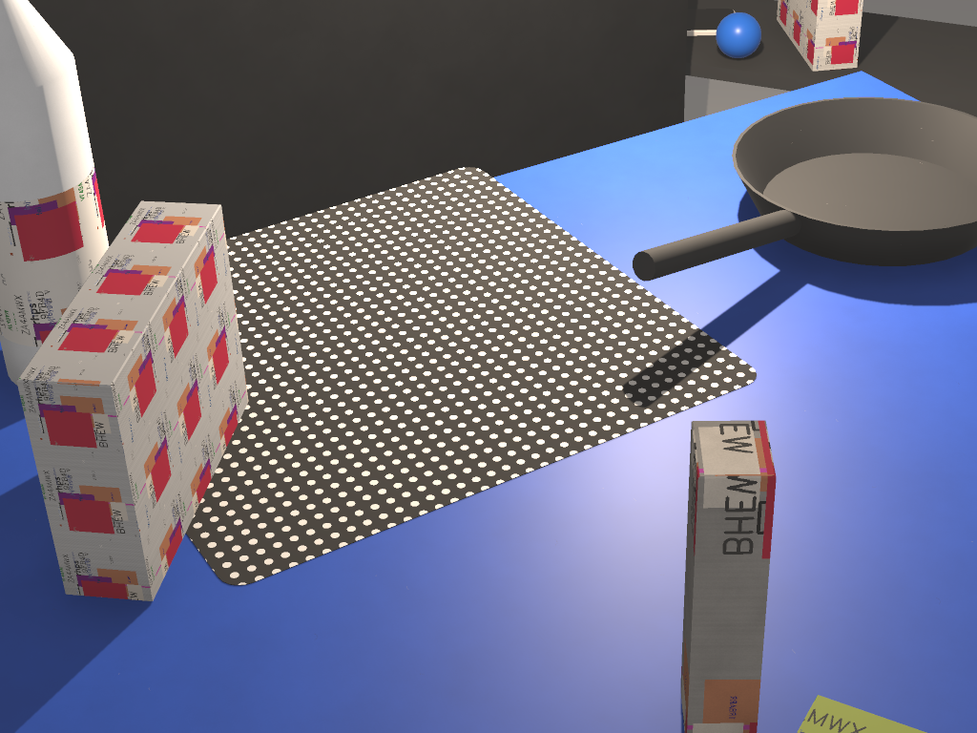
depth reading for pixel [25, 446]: 115.0 cm.
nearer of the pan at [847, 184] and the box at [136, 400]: The box.
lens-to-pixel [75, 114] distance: 111.6 cm.
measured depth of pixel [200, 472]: 108.6 cm.
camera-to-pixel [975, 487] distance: 107.6 cm.
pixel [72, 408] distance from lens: 93.6 cm.
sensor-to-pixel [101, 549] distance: 99.2 cm.
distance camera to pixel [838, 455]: 110.9 cm.
